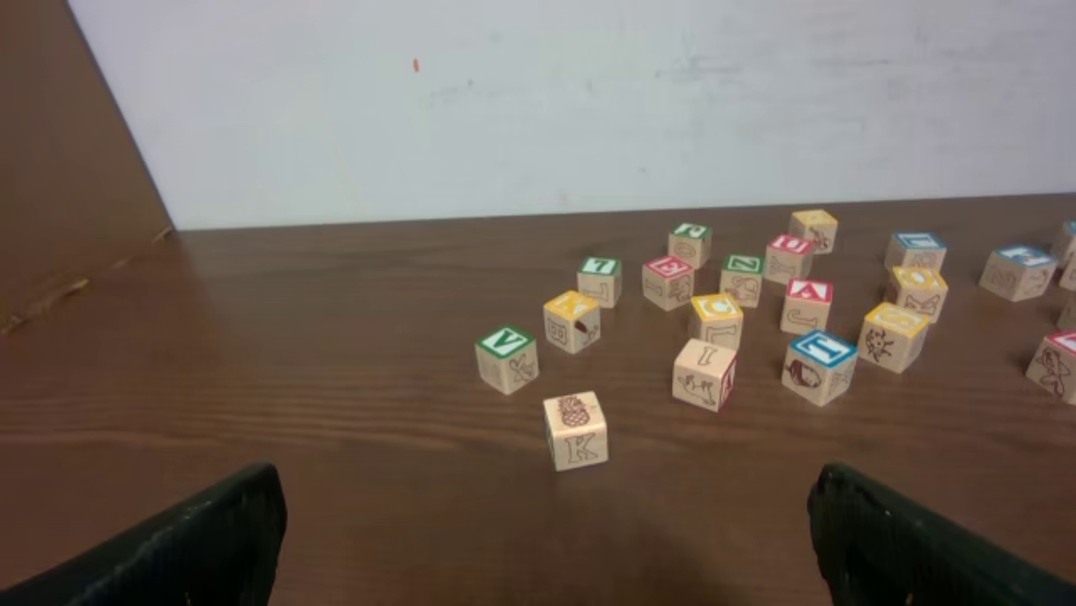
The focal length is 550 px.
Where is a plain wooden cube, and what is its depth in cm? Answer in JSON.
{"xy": [577, 431], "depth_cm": 29.1}
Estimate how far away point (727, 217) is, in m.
0.573
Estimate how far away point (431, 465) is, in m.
0.318
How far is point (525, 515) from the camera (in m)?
0.284
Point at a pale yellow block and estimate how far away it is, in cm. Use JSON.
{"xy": [703, 367], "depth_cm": 32.5}
